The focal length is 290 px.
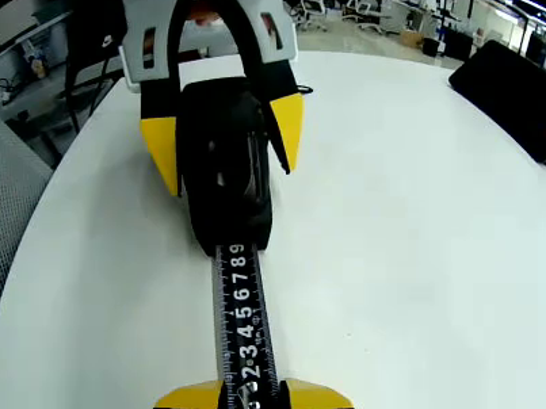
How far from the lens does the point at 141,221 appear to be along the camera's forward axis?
0.615 ft

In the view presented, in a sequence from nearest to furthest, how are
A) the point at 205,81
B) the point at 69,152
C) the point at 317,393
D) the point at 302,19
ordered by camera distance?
the point at 317,393 < the point at 205,81 < the point at 69,152 < the point at 302,19

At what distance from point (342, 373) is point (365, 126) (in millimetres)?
232

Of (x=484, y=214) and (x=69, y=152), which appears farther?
(x=69, y=152)

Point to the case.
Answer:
(229, 172)

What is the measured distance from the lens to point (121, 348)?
0.404 feet

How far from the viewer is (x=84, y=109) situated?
3.603 ft

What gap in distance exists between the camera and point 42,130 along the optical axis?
1.110 meters

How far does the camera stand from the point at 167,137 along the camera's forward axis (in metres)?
0.149

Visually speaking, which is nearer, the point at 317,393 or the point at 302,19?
the point at 317,393

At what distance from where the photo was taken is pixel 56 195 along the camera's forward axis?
213 millimetres

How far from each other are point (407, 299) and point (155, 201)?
0.600 ft

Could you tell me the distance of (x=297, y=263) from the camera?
0.536 ft

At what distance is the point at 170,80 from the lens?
14.3 centimetres

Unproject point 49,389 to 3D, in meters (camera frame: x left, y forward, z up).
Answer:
(0.125, 0.099, -0.100)

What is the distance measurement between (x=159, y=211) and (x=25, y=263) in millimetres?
123

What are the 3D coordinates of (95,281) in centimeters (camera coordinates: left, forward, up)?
(11.2, 15.2, -4.6)

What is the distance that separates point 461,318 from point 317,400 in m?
0.113
